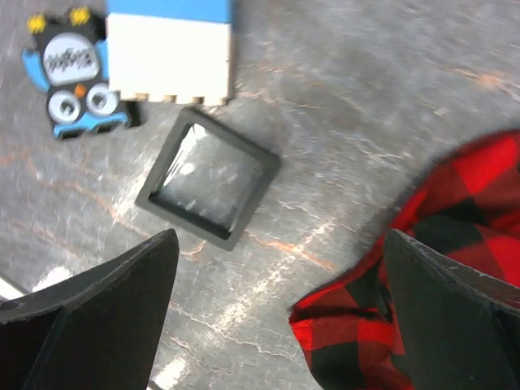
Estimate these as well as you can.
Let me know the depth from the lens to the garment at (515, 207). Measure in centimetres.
23.9 cm.

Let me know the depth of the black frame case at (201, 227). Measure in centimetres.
23.5 cm.

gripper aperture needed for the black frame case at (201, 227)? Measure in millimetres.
69 mm.

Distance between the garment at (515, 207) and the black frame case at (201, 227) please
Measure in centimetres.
21.4 cm.

